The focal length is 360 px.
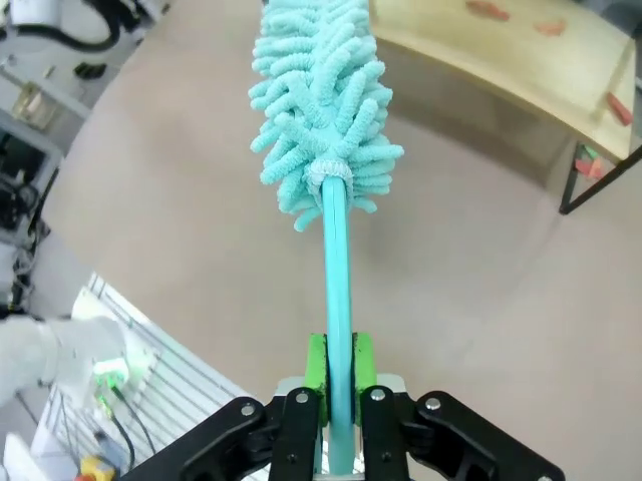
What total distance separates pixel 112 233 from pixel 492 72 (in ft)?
1.852

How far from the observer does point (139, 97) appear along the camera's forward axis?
561 millimetres

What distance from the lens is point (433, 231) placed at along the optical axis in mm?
429

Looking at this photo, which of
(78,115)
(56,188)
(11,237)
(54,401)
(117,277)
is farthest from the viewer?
(78,115)

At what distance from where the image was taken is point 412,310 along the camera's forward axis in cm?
41.8

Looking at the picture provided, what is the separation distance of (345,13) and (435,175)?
32.3 centimetres

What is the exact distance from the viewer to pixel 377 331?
0.421 meters

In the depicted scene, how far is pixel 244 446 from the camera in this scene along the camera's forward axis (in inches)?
3.71

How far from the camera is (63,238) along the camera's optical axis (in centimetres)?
54.1

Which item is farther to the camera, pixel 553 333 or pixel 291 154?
pixel 553 333

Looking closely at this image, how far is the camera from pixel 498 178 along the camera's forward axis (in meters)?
0.423

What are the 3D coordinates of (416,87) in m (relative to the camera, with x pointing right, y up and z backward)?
(0.139, 0.227, -0.468)

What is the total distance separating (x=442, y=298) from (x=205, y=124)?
0.423m

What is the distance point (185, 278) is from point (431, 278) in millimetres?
328

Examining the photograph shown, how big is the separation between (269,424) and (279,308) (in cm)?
35.2

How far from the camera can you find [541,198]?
0.407 metres

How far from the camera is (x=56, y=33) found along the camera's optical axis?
0.419 m

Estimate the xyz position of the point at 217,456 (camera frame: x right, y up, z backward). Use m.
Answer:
(-0.028, -0.058, -0.086)

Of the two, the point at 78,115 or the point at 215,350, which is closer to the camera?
the point at 215,350

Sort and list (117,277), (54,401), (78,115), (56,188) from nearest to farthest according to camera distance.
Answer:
1. (117,277)
2. (56,188)
3. (54,401)
4. (78,115)

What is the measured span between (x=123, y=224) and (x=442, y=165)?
480 mm

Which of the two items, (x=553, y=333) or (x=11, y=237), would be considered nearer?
(x=553, y=333)

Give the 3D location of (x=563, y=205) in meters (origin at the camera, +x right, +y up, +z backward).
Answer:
(0.320, 0.054, -0.397)
